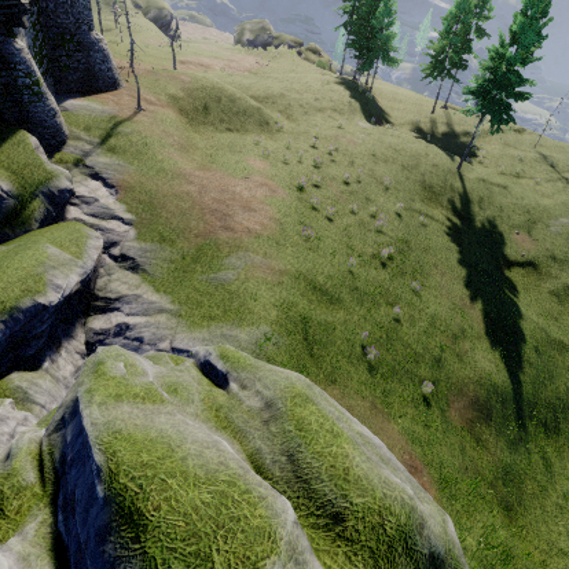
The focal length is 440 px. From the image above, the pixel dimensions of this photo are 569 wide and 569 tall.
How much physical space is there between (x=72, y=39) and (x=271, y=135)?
48.5 feet

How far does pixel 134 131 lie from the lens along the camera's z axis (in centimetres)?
2838

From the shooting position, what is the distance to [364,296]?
23.0 metres

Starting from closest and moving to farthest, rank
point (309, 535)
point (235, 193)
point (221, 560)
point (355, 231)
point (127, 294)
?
point (221, 560), point (309, 535), point (127, 294), point (235, 193), point (355, 231)

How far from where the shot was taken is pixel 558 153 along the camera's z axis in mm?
48455

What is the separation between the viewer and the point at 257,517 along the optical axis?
2.93 m

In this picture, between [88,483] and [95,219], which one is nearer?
[88,483]

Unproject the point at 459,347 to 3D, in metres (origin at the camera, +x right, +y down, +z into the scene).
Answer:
(9.52, 3.40, 23.24)

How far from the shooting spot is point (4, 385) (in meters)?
13.6

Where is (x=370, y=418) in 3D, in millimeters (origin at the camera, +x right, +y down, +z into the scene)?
(3491, 5419, 17367)

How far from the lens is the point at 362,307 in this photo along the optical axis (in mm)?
22276

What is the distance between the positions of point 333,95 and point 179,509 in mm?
47323

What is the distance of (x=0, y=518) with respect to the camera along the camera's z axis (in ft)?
16.2

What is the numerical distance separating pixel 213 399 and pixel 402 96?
5853 cm

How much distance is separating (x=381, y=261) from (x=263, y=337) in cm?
1237

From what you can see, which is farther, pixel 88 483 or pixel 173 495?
pixel 88 483

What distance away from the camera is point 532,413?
2302 cm

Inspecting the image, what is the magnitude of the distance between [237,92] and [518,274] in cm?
2647

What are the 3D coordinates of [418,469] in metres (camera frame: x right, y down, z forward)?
(5.37, 7.39, 17.01)

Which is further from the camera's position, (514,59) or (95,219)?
(514,59)

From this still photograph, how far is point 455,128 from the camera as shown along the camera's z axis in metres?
50.3

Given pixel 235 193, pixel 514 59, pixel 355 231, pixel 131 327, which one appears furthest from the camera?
pixel 514 59

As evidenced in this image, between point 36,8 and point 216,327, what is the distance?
25334mm
